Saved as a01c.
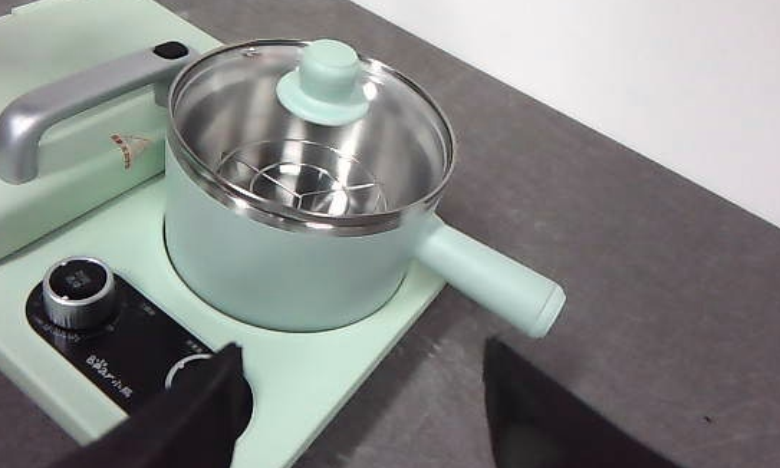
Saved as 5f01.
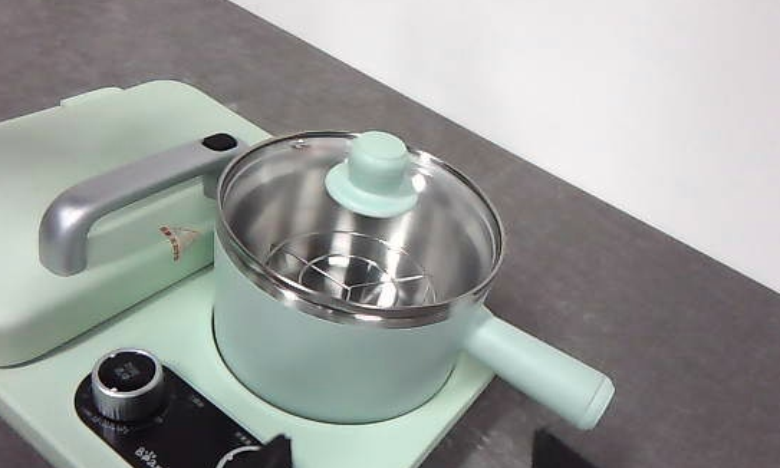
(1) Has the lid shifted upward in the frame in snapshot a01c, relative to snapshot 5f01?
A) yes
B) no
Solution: A
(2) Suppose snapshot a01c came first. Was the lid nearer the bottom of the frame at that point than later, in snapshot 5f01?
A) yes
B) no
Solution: B
